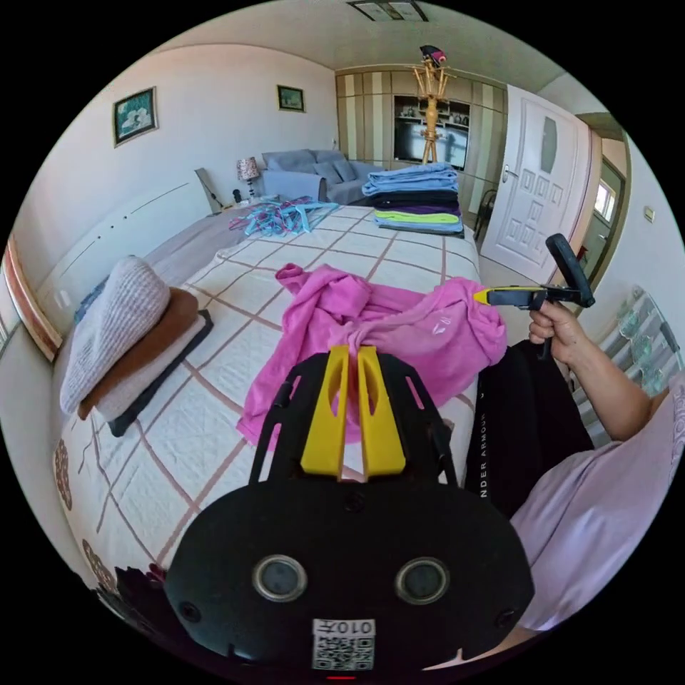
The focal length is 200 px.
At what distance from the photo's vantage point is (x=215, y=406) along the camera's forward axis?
354 mm

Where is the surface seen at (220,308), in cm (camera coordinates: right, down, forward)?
(-39.2, -12.8, 55.2)

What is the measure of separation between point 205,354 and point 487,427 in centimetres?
71.3

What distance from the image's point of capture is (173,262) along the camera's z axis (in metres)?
0.90

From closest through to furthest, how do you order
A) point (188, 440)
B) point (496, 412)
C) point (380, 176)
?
1. point (188, 440)
2. point (496, 412)
3. point (380, 176)

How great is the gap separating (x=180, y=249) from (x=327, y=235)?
3.815ft

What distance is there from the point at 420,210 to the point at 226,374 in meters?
1.02

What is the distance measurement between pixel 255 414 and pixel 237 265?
0.70 meters

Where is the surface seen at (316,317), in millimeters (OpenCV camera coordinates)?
(-64, -72, 442)

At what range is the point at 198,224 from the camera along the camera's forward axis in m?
1.48

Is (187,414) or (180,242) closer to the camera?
(187,414)

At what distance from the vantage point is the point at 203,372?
40.6cm

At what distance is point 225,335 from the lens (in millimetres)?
478

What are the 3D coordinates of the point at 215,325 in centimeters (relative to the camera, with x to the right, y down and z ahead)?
(-37.3, -6.8, 50.4)

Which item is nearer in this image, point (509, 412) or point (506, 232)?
point (509, 412)

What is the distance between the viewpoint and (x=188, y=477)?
0.26 metres

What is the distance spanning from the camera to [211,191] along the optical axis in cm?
164.4

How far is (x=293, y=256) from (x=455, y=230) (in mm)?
776

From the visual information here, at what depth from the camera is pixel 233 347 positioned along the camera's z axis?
449mm

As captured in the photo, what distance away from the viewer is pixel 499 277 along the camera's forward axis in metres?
1.87

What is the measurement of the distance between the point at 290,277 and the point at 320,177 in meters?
2.15

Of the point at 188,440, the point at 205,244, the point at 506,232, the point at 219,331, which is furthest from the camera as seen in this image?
the point at 506,232
